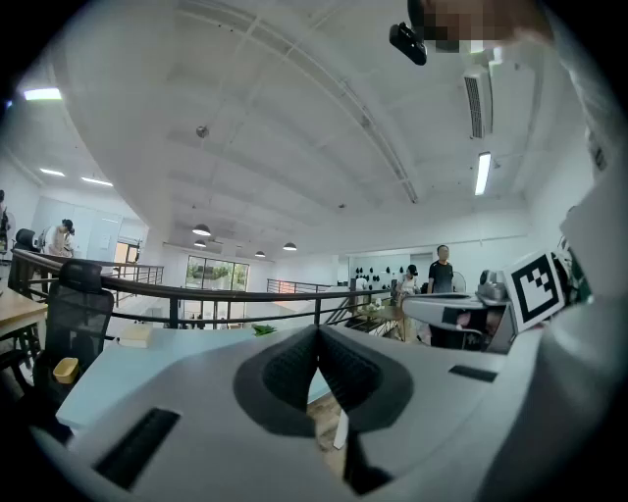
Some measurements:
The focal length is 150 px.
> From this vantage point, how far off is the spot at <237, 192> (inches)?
160.8 inches
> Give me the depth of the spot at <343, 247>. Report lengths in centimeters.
507.1 centimeters
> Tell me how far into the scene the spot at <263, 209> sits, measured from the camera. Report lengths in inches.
197.9 inches
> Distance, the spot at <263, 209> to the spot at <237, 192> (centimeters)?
112.3 centimeters
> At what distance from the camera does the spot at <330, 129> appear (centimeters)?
217.2 centimeters
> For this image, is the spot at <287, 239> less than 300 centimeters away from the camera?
no
